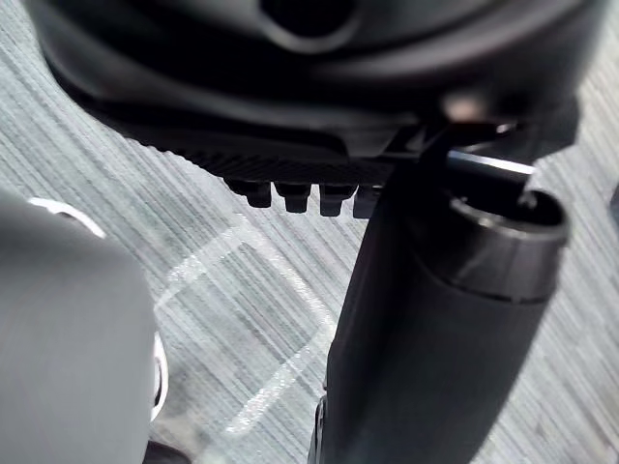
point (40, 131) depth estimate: 18.0 inches.
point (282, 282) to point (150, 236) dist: 9.8 inches.
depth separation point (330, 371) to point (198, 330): 17.2 inches.
